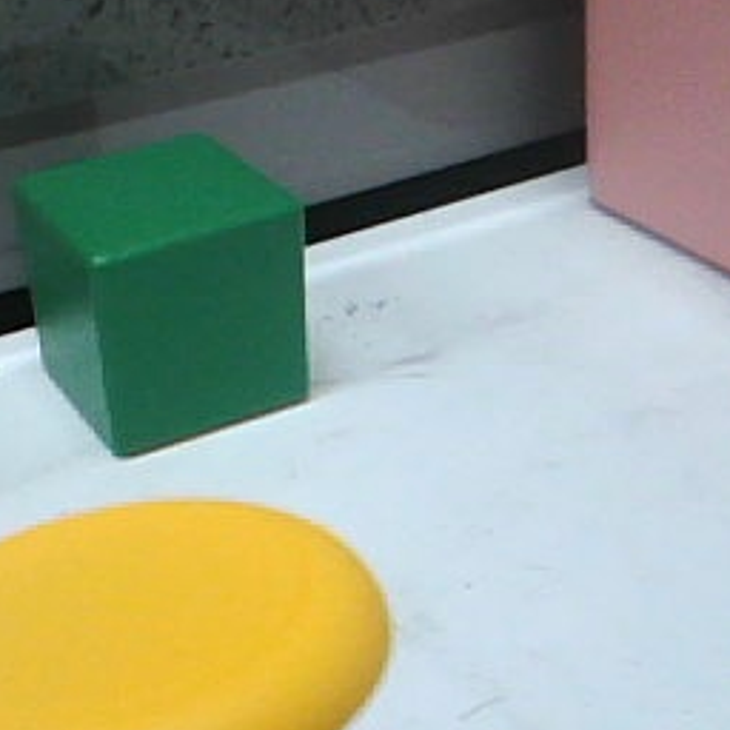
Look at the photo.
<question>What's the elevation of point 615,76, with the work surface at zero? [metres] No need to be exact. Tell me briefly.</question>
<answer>Its height is 0.04 metres.</answer>
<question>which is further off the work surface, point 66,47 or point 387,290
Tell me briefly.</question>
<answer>It's point 66,47.</answer>
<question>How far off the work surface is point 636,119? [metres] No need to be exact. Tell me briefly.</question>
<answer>Its height is 0.03 metres.</answer>
